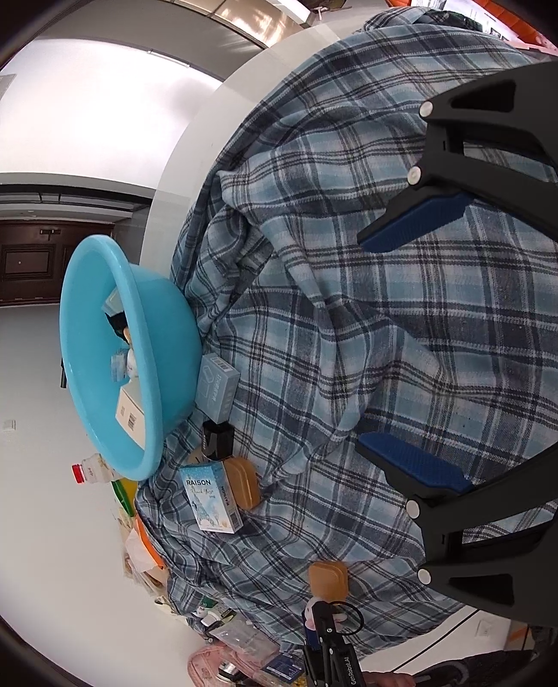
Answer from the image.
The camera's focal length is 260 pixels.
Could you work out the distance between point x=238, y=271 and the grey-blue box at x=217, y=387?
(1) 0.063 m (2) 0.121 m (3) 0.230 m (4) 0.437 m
(2) 0.121 m
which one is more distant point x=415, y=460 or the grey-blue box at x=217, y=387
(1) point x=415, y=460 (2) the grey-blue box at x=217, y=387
(2) the grey-blue box at x=217, y=387
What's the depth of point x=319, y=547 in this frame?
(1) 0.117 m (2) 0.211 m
(2) 0.211 m
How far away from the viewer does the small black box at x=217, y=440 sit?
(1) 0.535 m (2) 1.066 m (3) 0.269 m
(3) 0.269 m
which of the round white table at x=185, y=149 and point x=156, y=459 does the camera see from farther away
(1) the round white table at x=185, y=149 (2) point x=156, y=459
(1) the round white table at x=185, y=149
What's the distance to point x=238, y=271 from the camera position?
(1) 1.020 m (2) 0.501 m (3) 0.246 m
(3) 0.246 m
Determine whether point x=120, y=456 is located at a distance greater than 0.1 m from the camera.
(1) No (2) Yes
(2) Yes
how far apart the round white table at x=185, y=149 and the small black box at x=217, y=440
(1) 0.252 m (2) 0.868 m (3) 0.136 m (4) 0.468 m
(4) 0.468 m
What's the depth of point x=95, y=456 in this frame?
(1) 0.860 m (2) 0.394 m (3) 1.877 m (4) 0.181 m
(2) 0.394 m
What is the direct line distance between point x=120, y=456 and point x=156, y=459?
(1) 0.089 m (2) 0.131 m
(2) 0.131 m
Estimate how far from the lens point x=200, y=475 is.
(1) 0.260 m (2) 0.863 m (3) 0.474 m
(1) 0.260 m
